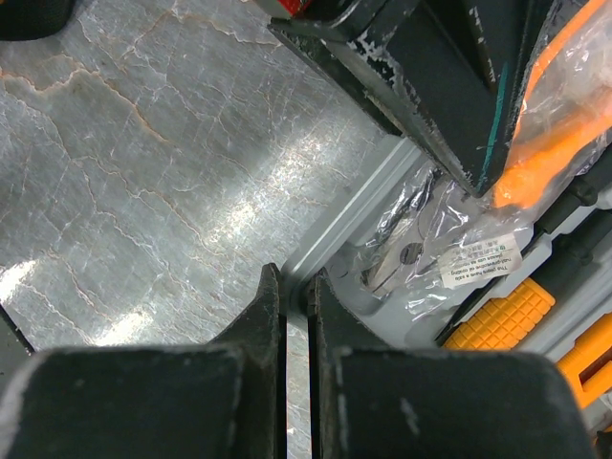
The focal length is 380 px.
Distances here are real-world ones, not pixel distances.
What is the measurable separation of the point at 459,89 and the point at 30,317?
0.313 m

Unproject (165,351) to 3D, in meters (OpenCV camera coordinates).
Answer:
(-0.013, 0.011, 0.035)

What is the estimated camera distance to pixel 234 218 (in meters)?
0.227

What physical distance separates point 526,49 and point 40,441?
0.420 feet

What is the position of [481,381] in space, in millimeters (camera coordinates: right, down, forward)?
(16, 13, 33)

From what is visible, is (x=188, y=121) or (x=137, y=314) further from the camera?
(x=137, y=314)

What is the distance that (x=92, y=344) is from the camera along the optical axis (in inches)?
10.25

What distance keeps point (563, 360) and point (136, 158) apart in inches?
10.09

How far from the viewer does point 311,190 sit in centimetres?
21.5

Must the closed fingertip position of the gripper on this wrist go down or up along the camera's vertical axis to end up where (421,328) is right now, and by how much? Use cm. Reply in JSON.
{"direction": "down", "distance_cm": 2.5}

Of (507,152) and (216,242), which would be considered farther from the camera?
(216,242)

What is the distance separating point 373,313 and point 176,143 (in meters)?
0.158

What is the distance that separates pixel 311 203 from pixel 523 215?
0.357ft

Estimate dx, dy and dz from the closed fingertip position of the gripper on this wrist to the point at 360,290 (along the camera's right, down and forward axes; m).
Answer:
(0.025, 0.007, 0.005)

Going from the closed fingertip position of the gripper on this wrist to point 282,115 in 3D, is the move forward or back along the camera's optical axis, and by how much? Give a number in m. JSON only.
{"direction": "forward", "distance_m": 0.066}

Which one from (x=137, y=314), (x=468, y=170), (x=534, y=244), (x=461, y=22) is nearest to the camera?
(x=461, y=22)

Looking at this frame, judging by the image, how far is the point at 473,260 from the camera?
149mm

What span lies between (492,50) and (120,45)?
0.226 m

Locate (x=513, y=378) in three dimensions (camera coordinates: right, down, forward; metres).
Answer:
(0.018, 0.013, 0.033)

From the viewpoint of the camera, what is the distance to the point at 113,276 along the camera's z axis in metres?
0.251

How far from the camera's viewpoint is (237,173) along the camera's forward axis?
225 millimetres

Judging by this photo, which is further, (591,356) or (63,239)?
(63,239)

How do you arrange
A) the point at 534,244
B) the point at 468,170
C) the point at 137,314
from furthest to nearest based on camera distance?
the point at 137,314
the point at 534,244
the point at 468,170

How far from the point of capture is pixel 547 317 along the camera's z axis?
0.514 feet

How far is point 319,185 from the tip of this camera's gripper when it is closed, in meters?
0.079

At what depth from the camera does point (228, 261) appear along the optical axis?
23.1 cm

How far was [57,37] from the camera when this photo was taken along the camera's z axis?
0.244 metres
